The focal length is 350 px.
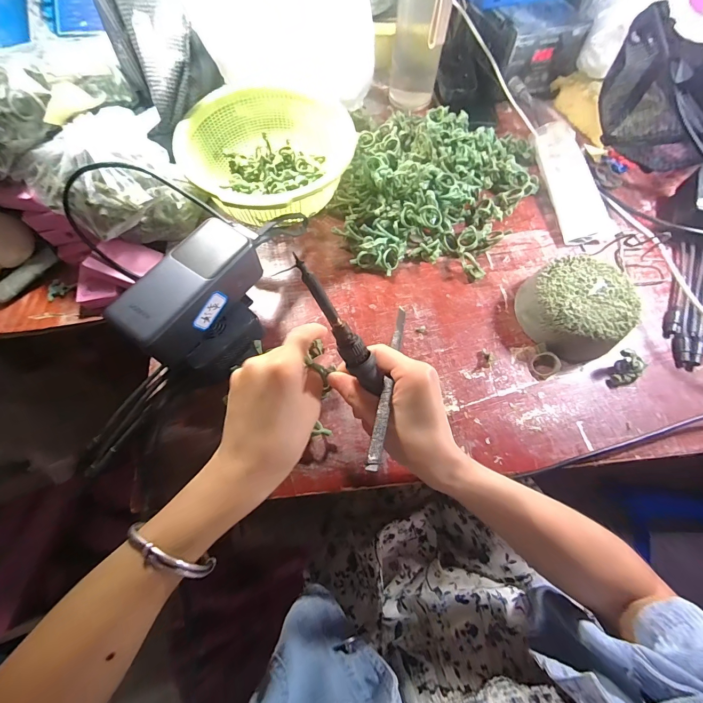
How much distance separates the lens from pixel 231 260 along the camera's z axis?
1.000ft

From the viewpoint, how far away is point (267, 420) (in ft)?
0.73

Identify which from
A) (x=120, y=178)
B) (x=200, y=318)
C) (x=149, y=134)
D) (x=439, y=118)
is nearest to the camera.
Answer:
(x=200, y=318)

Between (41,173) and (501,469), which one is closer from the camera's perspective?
(501,469)

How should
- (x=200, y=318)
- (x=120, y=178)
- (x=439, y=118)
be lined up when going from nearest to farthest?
(x=200, y=318)
(x=120, y=178)
(x=439, y=118)

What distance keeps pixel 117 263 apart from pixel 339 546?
1.460 ft

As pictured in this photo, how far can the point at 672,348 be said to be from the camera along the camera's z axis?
0.38 m

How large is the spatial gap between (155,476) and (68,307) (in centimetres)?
25.6

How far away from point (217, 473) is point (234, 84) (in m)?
0.52

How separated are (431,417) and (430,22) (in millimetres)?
492

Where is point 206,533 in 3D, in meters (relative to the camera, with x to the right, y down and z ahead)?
(-0.090, 0.112, 0.214)

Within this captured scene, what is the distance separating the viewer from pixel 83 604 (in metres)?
0.20

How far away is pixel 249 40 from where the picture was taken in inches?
17.94

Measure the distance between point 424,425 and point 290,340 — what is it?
0.11 meters

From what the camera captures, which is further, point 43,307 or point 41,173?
point 43,307

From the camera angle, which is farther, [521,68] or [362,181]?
[521,68]

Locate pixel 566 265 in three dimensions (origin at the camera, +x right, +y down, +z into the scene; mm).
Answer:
(229, -92, 370)

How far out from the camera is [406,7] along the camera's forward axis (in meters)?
0.43

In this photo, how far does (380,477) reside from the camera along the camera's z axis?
32.3 cm

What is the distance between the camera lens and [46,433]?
0.62m

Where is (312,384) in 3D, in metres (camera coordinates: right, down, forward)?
(-0.030, 0.026, 0.270)

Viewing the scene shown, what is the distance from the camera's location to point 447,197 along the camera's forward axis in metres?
0.42

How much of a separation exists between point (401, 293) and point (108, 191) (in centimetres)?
32.6
